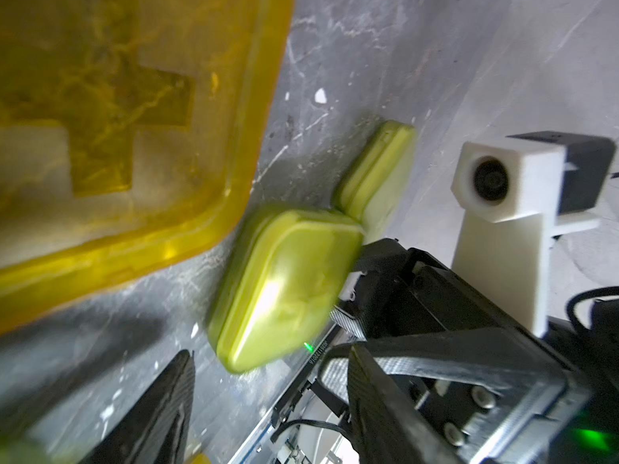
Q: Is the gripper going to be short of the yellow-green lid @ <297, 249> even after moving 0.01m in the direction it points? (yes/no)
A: yes
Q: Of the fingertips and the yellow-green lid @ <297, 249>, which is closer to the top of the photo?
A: the yellow-green lid @ <297, 249>
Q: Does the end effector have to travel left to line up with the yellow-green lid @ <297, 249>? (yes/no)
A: no
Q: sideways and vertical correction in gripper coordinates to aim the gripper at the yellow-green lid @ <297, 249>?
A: right 0.010m / up 0.030m
